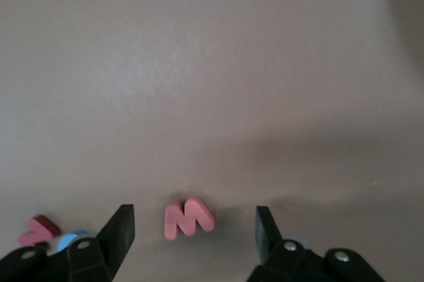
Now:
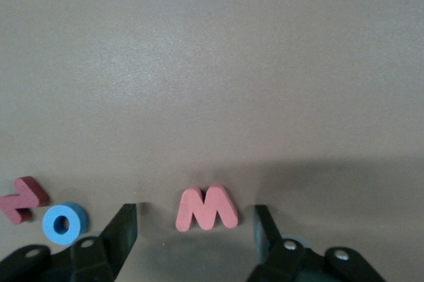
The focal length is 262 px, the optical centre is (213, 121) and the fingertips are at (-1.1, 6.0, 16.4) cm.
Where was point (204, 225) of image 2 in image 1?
[188, 232]
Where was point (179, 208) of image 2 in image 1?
[165, 221]
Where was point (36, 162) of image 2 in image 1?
[44, 201]
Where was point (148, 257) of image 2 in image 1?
[149, 264]
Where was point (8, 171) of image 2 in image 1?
[22, 214]
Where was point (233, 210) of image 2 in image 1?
[209, 216]
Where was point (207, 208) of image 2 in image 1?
[187, 218]
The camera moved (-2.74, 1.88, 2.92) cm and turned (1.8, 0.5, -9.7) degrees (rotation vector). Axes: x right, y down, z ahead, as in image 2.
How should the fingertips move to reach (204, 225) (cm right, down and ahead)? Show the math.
In image 1: (188, 232)
Lens distortion: small
With the camera's turn undone = (188, 232) rotated by (-1.8, -0.5, 9.7) degrees = (166, 236)
Shift in x = 166 − 204 = -38 px
Pixels from centre = 166 − 213 = -47 px
Depth = (focal length × move right − pixels from centre × move ahead) ÷ shift = (262 × (-2.74) − (-47) × 2.92) ÷ (-38) = (-717.88 − (-137.24)) ÷ (-38) = -580.64 ÷ (-38) = 15.3 cm
Right of the camera = (x − centre x) × depth ÷ focal length = (204 − 213) × 15.3 ÷ 262 = -0.5 cm
Down from the camera = (y − centre y) × depth ÷ focal length = (225 − 121) × 15.3 ÷ 262 = 6.1 cm
From the fingertips = (right, down, depth) − fingertips = (-0.5, 6.1, 15.3) − (-1.1, 6.0, 16.4) = (0.6, 0.1, -1.1) cm
Would the fingertips close on that exact spot? yes
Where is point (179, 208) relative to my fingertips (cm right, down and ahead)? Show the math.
In image 1: (165, 221)
Lens distortion: small
With the camera's turn undone = (165, 221) rotated by (-1.8, -0.5, 9.7) degrees = (145, 221)
Shift in x = 145 − 179 = -34 px
Pixels from centre = 145 − 213 = -68 px
Depth = (focal length × move right − pixels from centre × move ahead) ÷ shift = (262 × (-2.74) − (-68) × 2.92) ÷ (-34) = (-717.88 − (-198.56)) ÷ (-34) = -519.32 ÷ (-34) = 15.3 cm
Right of the camera = (x − centre x) × depth ÷ focal length = (179 − 213) × 15.3 ÷ 262 = -2.0 cm
Down from the camera = (y − centre y) × depth ÷ focal length = (208 − 121) × 15.3 ÷ 262 = 5.1 cm
From the fingertips = (right, down, depth) − fingertips = (-2.0, 5.1, 15.3) − (-1.1, 6.0, 16.4) = (-0.9, -0.9, -1.1) cm
Would the fingertips close on that exact spot? maybe
